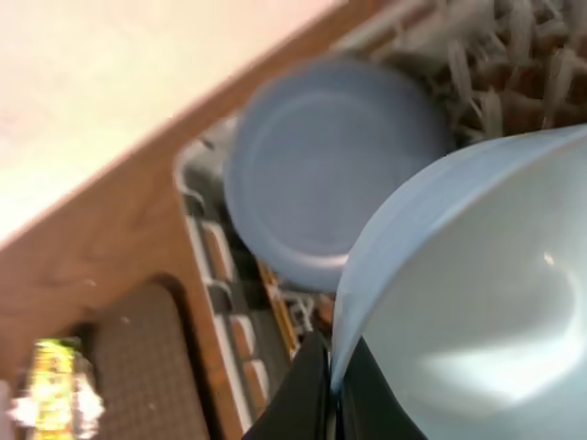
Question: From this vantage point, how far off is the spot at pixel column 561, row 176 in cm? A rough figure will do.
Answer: 11 cm

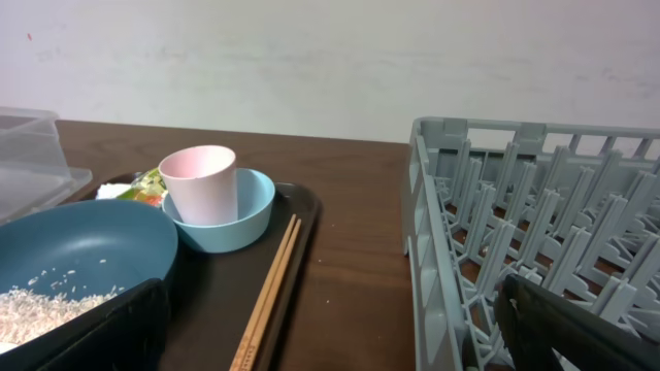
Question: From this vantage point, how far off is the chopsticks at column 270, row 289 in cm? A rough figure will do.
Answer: 31 cm

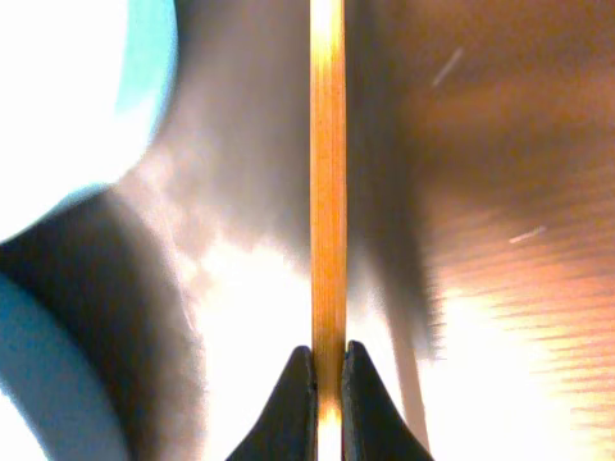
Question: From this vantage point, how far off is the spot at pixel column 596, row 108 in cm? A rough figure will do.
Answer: 11 cm

